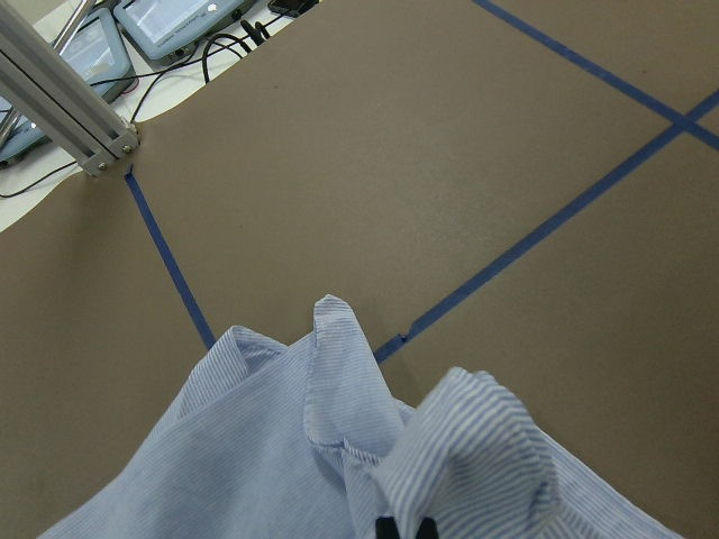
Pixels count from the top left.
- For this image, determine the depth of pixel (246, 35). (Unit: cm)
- Depth: 79.5 centimeters.
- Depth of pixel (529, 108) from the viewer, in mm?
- Around 442 millimeters.
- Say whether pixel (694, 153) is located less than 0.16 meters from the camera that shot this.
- No
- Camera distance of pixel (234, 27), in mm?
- Somewhere near 824 millimeters.
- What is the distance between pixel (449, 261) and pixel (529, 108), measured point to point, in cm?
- 15.8 centimeters or so.
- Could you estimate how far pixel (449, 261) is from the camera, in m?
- About 0.397 meters from the camera.
